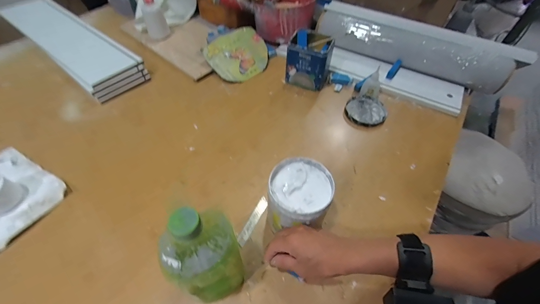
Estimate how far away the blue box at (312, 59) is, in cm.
66.9
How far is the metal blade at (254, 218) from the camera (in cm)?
46.2
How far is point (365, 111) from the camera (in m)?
0.615
